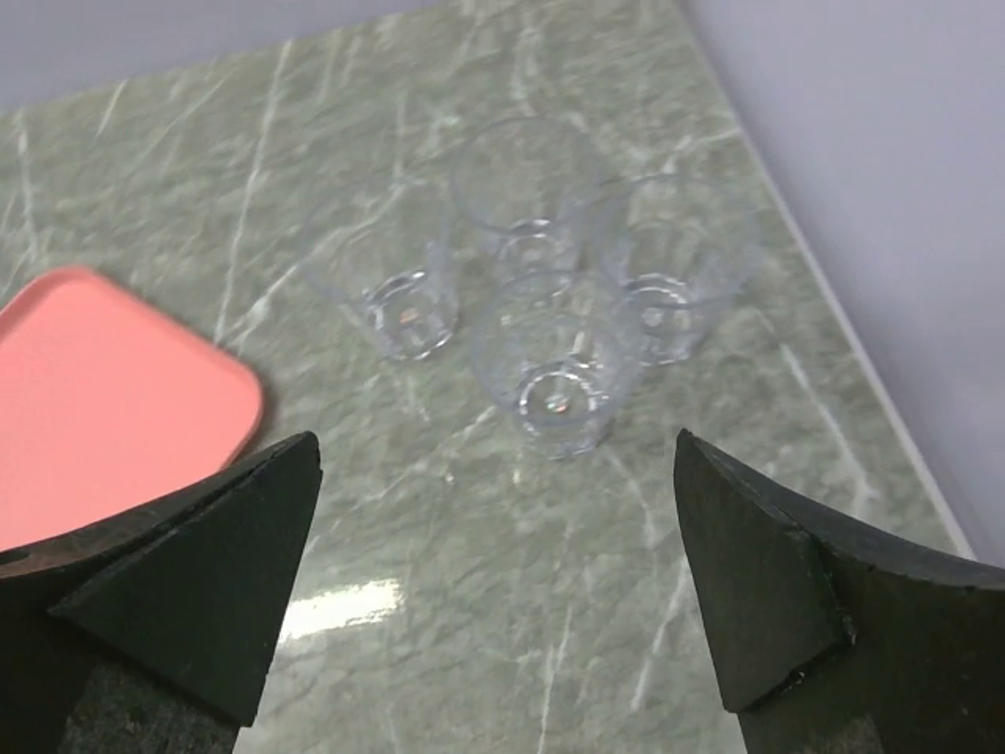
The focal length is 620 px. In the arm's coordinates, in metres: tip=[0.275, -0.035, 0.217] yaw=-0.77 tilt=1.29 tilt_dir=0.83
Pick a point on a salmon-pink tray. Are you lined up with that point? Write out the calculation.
Salmon-pink tray: at (123, 409)
Spot straight below the gripper: (548, 561)
Error right in the picture ≈ -0.278 m
Error up in the picture ≈ 0.097 m
Picture right, in the arm's axes = (cos(yaw), sin(yaw)) = (cos(-0.77), sin(-0.77)) = (0.718, -0.696)
Picture up, in the arm's axes = (-sin(yaw), cos(yaw)) = (0.696, 0.718)
Move = error right × picture right + error up × picture up = -0.278 × (0.718, -0.696) + 0.097 × (0.696, 0.718) = (-0.132, 0.263) m
Goal = tip + move = (0.275, -0.035) + (-0.132, 0.263) = (0.143, 0.228) m
Distance to move = √((-0.132)² + 0.263²) = 0.294 m
Lined up (within 0.02 m)? 0.294 ≥ 0.02, so no
